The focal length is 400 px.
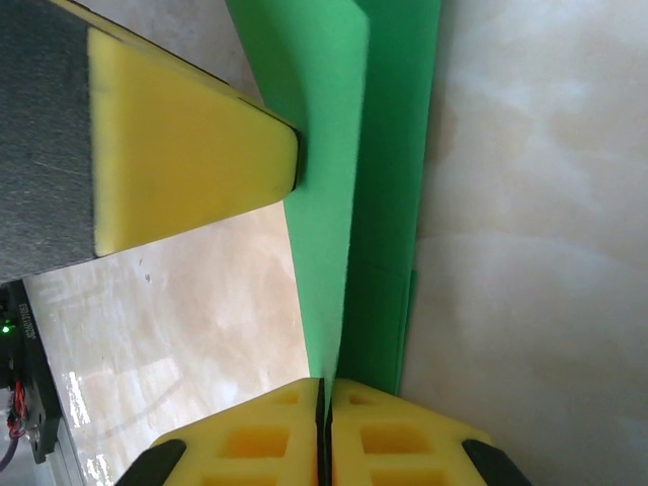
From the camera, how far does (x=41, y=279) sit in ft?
1.048

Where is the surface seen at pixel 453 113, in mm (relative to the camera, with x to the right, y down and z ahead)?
(24, -25, 75)

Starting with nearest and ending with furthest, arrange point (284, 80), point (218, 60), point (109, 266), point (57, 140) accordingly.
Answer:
point (57, 140) < point (284, 80) < point (218, 60) < point (109, 266)

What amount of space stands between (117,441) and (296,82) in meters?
0.212

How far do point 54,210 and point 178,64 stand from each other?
0.032 m

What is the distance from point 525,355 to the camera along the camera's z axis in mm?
68

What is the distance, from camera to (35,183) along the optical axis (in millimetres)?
64

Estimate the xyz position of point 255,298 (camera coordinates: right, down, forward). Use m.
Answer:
(-0.021, 0.015, 0.120)

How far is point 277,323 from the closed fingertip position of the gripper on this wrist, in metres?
0.028

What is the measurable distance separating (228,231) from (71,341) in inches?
8.16

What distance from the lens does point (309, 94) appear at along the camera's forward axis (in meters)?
0.092

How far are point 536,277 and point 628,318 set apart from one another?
0.53 inches

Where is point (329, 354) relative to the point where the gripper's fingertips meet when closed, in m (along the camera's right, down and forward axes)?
(0.001, -0.010, 0.001)

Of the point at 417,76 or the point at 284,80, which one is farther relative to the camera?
the point at 284,80

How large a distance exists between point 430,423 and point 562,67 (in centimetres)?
6.2

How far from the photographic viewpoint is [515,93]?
2.64 inches

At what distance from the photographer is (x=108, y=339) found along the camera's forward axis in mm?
213

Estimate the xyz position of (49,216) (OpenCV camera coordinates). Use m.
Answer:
(-0.045, -0.005, 0.065)

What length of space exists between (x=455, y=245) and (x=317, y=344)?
0.142 ft

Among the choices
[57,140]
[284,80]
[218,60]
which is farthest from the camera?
[218,60]

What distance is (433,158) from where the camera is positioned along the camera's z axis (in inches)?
3.07

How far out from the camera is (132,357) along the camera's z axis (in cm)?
19.1

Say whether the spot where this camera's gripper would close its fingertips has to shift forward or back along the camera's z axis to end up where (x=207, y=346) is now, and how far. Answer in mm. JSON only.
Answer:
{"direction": "forward", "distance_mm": 48}

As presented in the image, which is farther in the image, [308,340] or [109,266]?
[109,266]

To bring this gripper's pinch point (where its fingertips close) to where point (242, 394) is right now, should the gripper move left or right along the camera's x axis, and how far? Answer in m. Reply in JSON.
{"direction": "left", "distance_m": 0.027}

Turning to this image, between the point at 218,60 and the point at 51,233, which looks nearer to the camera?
the point at 51,233

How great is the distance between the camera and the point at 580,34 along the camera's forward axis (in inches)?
2.37
